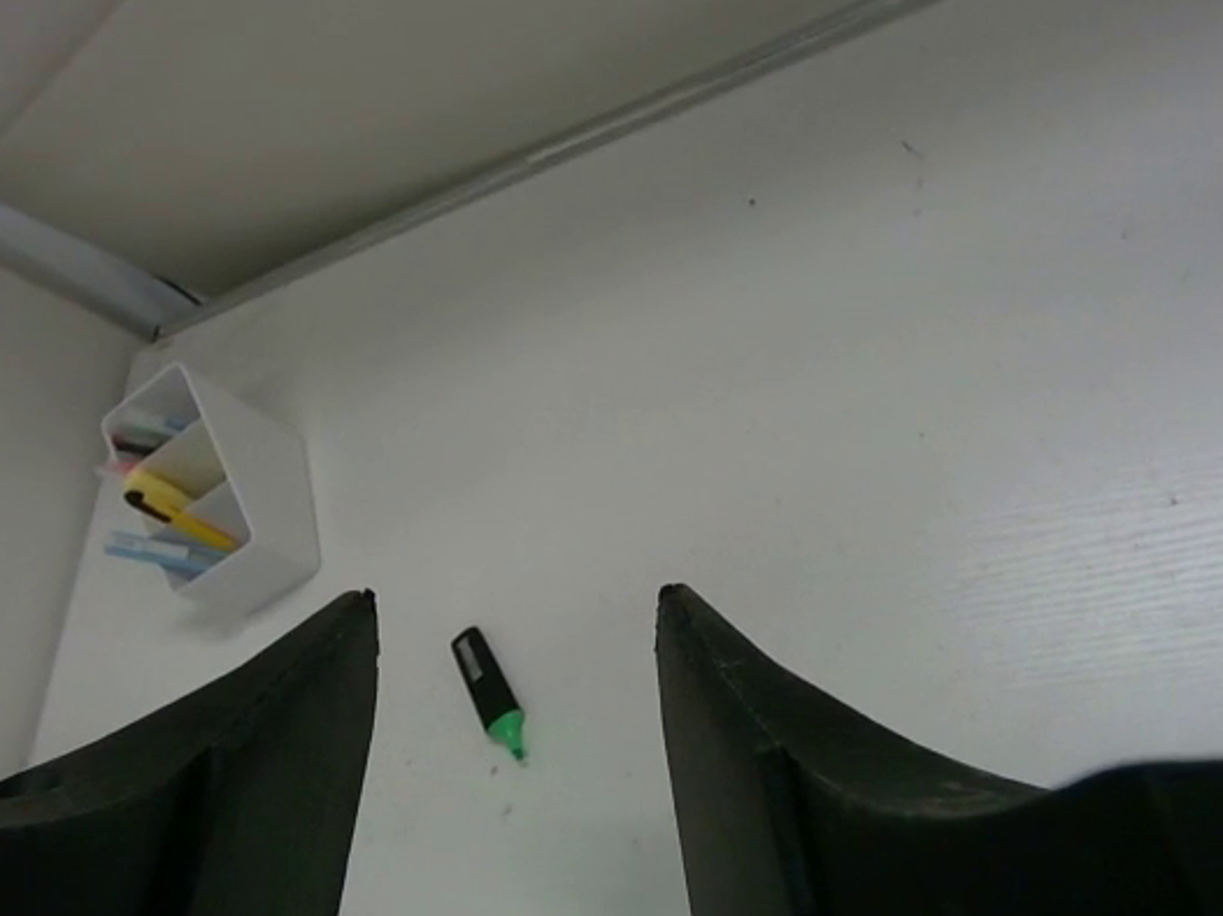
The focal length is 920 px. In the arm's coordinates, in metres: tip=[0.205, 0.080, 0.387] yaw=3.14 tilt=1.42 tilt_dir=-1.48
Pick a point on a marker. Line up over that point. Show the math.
Marker: pixel (501, 712)
Going straight down, the gripper lands at: (963, 859)
Gap right in the image ≈ -0.246 m
Gap up in the image ≈ 0.104 m
Image right, in the arm's axes = (cos(yaw), sin(yaw)) = (cos(3.14), sin(3.14)) = (-1.000, 0.002)
Image up, in the arm's axes = (-sin(yaw), cos(yaw)) = (-0.002, -1.000)
Move = gap right × image right + gap up × image up = -0.246 × (-1.000, 0.002) + 0.104 × (-0.002, -1.000) = (0.246, -0.104) m
Goal = tip + move = (0.205, 0.080) + (0.246, -0.104) = (0.451, -0.024) m
Distance to move = √(0.246² + (-0.104)²) = 0.267 m
Lined up to begin with (within 0.02 m)? 0.267 ≥ 0.02, so no
